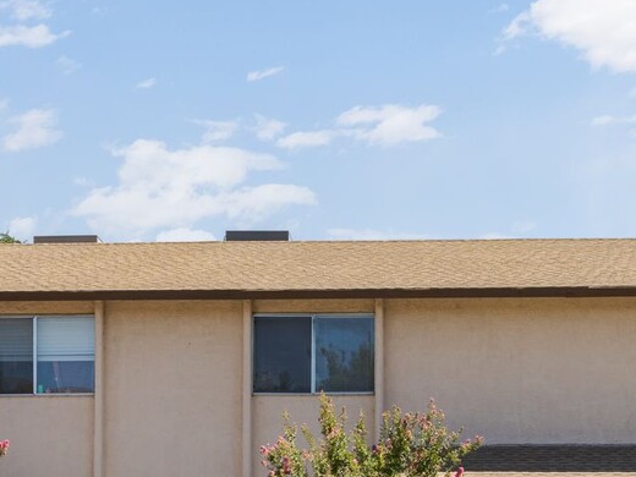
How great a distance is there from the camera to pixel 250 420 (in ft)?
65.9

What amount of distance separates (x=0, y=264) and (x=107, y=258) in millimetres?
1522

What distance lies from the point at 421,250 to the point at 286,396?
3817 mm

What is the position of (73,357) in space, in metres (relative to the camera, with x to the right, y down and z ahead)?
(-3.28, 1.62, 20.74)

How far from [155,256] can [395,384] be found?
4816 millimetres

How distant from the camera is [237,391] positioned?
66.5 feet

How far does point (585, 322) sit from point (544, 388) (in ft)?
3.41

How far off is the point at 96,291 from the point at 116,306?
49cm

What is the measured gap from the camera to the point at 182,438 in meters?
20.3

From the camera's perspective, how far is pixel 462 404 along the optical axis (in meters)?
20.0

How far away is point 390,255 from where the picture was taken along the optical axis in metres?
22.6

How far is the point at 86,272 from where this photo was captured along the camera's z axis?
21.8 m

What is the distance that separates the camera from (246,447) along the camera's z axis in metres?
20.0

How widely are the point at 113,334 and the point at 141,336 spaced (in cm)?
38

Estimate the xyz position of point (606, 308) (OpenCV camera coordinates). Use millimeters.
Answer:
(3838, 930, 19941)

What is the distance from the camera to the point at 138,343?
67.4 ft

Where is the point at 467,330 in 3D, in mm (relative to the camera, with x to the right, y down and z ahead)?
(2001, 1232, 20145)

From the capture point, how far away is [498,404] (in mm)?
19979
